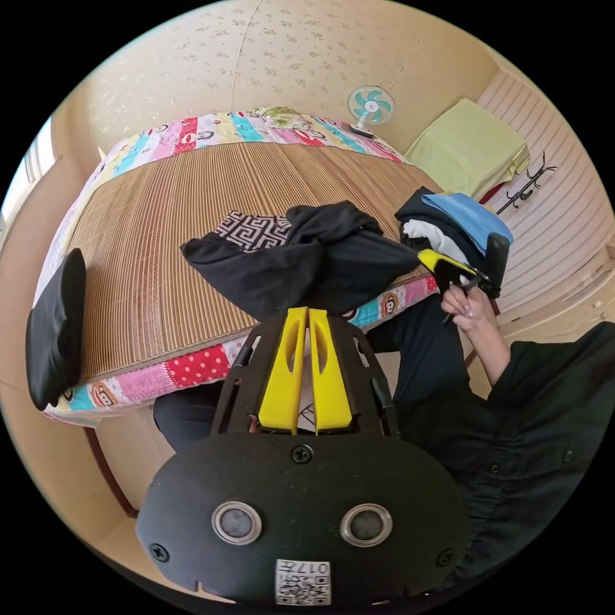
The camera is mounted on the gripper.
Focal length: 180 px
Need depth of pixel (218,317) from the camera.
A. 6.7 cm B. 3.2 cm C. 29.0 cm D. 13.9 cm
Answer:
C. 29.0 cm
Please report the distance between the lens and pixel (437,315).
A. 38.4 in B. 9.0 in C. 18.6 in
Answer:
C. 18.6 in
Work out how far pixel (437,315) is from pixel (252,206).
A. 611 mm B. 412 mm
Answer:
A. 611 mm
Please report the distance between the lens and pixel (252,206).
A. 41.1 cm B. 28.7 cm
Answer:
A. 41.1 cm
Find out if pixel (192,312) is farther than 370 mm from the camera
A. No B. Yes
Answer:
A. No
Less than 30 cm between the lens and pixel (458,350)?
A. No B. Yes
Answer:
A. No
